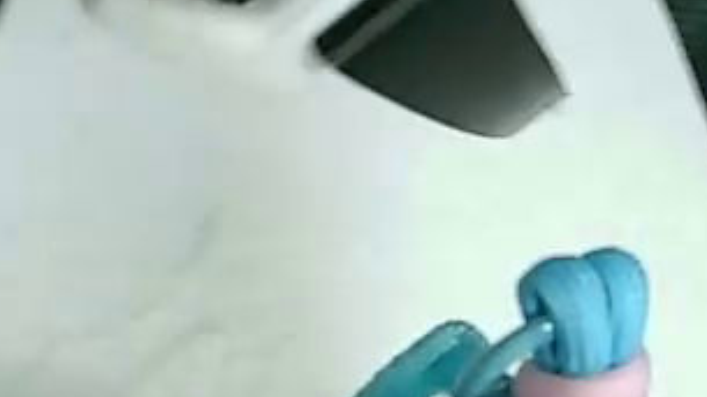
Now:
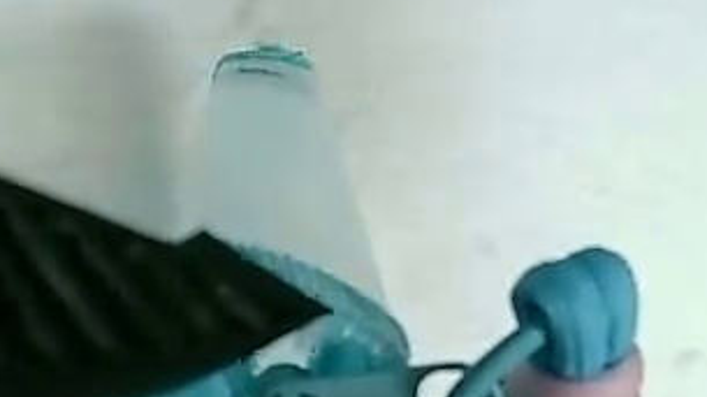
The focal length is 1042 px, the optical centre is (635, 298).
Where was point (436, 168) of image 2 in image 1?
[360, 384]
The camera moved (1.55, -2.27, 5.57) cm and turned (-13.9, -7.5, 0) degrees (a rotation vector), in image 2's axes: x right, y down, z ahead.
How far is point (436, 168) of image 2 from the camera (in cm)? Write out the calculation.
Match in image 1: (360, 384)
Lens distortion: small
Without the rotation = (360, 384) rotated by (13.9, 7.5, 0) degrees = (501, 130)
Disparity in x = 501 − 436 = 65 px
Pixels from centre = 501 − 635 = -134 px
Depth = (focal length × move right − pixels from centre × move ahead) / disparity = (1042 × 1.55 − (-134) × 5.57) / 65 = (1615.1 − (-746.38)) / 65 = 2361.48 / 65 = 36.3 cm
